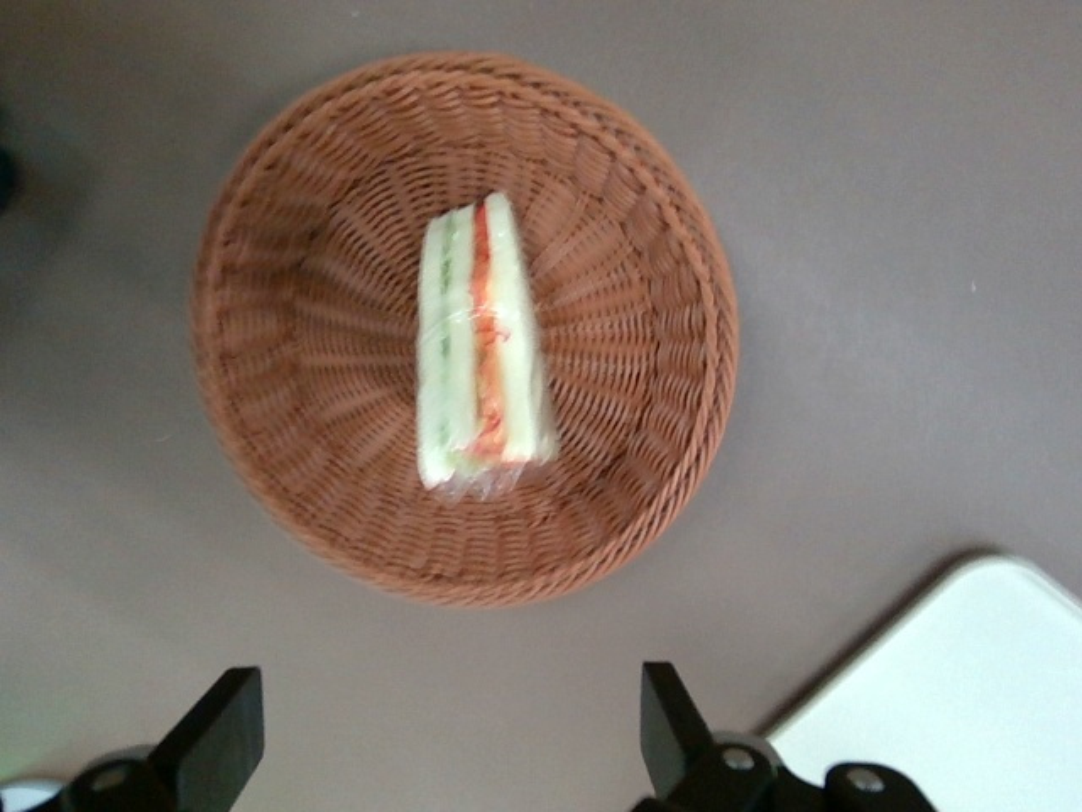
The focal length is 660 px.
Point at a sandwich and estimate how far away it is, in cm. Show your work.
Pixel: (482, 347)
Edges: (416, 354), (538, 337)
Span in the image = sqrt((538 - 416)^2 + (354 - 337)^2) = 123 px
Physical span: about 5.8 cm
Depth = focal length * physical span / span in the image = 660 * 5.8 / 123 = 31.1 cm
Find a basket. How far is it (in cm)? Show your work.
Pixel: (653, 476)
Edges: (225, 186), (704, 473)
Span in the image = sqrt((704 - 225)^2 + (473 - 186)^2) = 558 px
Physical span: about 28.5 cm
Depth = focal length * physical span / span in the image = 660 * 28.5 / 558 = 33.7 cm
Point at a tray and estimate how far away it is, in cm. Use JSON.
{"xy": [962, 692], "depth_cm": 42.3}
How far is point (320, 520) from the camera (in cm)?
38.9
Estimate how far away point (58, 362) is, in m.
0.42
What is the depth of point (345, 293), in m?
0.38
